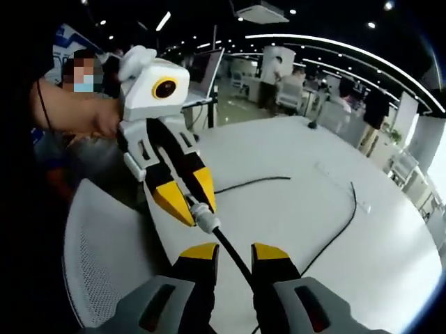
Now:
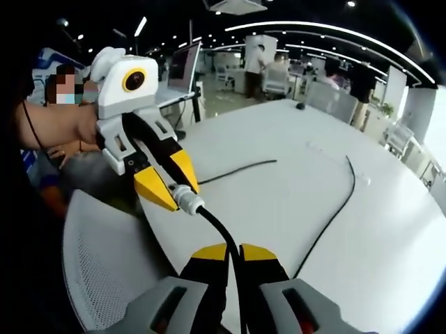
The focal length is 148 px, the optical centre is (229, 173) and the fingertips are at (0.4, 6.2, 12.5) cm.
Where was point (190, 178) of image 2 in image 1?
[209, 196]
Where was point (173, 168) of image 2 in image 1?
[194, 185]
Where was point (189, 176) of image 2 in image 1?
[209, 194]
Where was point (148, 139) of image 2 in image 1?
[171, 150]
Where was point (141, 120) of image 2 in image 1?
[166, 128]
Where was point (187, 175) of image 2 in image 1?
[207, 193]
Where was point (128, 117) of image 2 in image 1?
[153, 123]
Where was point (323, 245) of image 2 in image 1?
[319, 265]
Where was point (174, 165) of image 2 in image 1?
[196, 182]
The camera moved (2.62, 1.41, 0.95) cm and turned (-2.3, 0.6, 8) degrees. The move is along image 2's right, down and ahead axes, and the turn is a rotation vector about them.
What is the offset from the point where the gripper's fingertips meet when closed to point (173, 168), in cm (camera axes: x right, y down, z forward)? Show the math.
Match in image 1: (194, 185)
Lens distortion: too large to triangulate
Depth by eye ≈ 15.0 cm
Right of the camera ≈ -6.0 cm
Down from the camera ≈ -0.5 cm
From the fingertips = (right, down, depth) - fingertips = (-6.0, -0.5, 15.0) - (0.4, 6.2, 12.5) = (-6.4, -6.7, 2.5) cm
Is that point where the fingertips would close? no
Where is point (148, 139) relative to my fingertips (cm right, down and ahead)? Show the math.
Match in image 1: (171, 150)
Lens distortion: too large to triangulate
Depth by eye ≈ 15.9 cm
Right of the camera ≈ -10.0 cm
Down from the camera ≈ -4.1 cm
From the fingertips = (right, down, depth) - fingertips = (-10.0, -4.1, 15.9) - (0.4, 6.2, 12.5) = (-10.4, -10.3, 3.4) cm
Is that point where the fingertips would close? no
